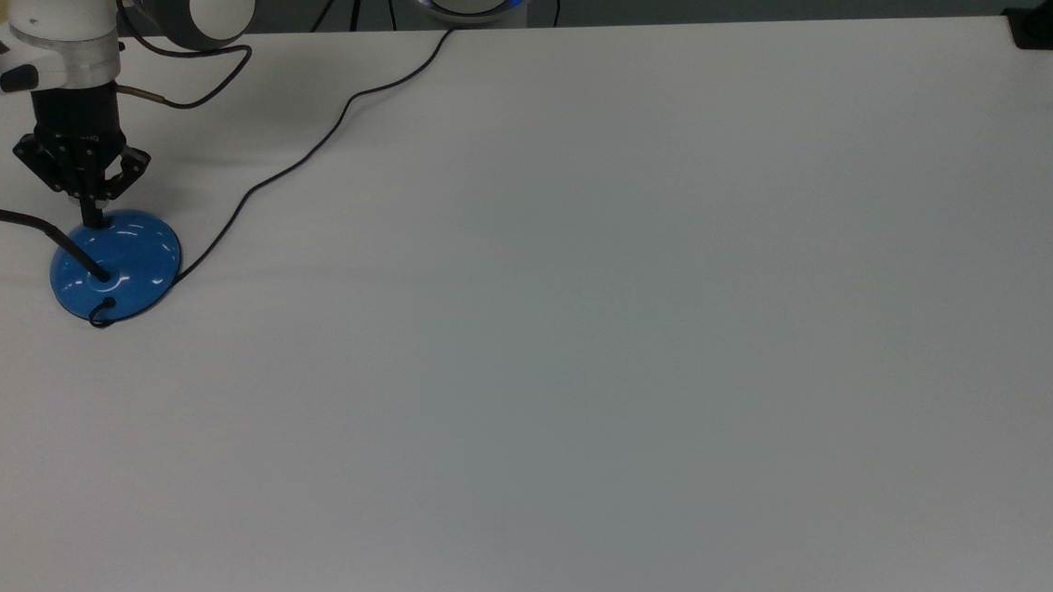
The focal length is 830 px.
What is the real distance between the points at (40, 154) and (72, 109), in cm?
9.9
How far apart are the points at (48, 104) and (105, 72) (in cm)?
6.2
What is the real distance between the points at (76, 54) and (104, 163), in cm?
13.4
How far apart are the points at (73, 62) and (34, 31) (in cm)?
3.7
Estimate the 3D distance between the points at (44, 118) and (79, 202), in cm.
11.7
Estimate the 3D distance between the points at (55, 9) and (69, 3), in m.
0.013
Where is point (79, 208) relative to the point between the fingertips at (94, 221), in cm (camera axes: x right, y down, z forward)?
-0.5, -1.1, -2.1
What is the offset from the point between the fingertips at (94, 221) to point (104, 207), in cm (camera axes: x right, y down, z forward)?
2.0, -1.3, -1.6
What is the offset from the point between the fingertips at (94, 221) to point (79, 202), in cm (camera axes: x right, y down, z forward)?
-0.2, -1.7, -2.6
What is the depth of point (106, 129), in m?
0.817
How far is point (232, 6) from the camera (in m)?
0.732
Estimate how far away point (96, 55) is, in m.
0.756
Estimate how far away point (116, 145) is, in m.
0.838
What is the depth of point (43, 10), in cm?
71.3
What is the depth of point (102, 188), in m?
0.875
